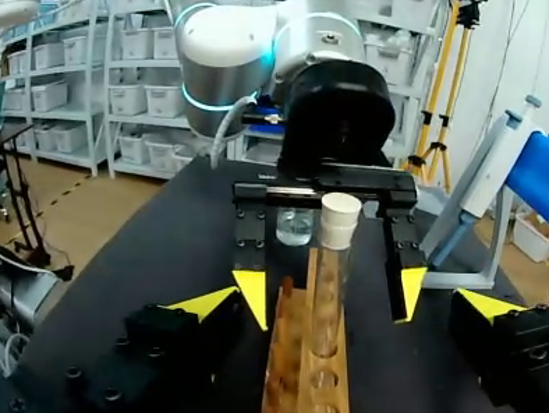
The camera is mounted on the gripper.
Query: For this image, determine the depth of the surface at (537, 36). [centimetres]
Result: 148.6 cm
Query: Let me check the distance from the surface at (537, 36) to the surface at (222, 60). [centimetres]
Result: 294.0 cm
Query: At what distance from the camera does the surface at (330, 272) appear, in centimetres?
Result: 16.8 cm
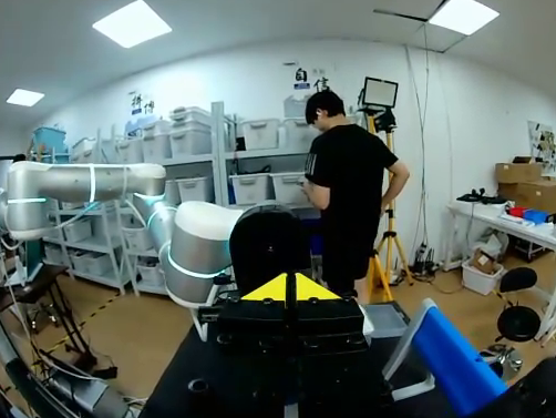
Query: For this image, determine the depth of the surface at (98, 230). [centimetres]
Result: 254.8 cm
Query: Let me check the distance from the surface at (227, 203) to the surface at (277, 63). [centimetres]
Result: 153.9 cm
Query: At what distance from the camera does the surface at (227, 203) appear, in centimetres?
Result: 184.9 cm
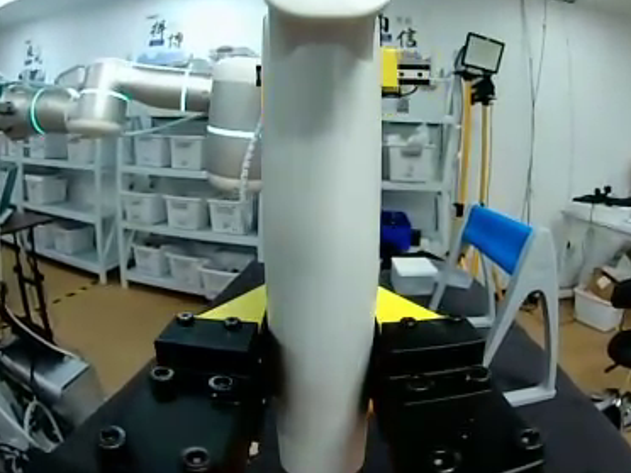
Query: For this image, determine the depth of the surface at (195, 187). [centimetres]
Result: 276.0 cm
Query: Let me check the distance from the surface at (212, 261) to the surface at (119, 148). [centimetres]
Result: 109.6 cm
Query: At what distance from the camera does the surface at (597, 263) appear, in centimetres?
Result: 256.3 cm
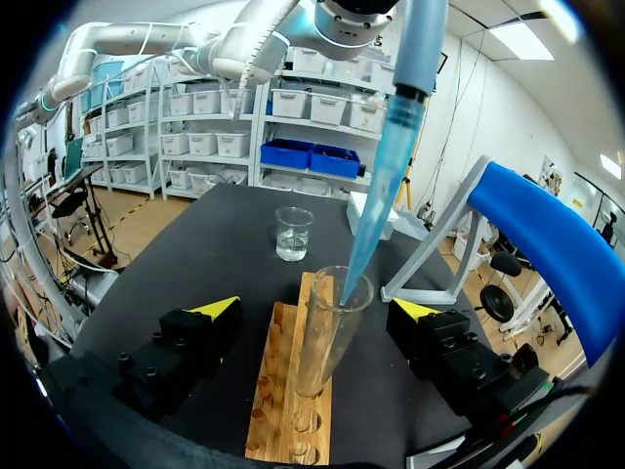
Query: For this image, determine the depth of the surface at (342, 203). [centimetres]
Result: 64.0 cm
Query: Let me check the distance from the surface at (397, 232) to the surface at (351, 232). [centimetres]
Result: 14.1 cm
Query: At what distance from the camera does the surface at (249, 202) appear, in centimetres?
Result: 55.2 cm
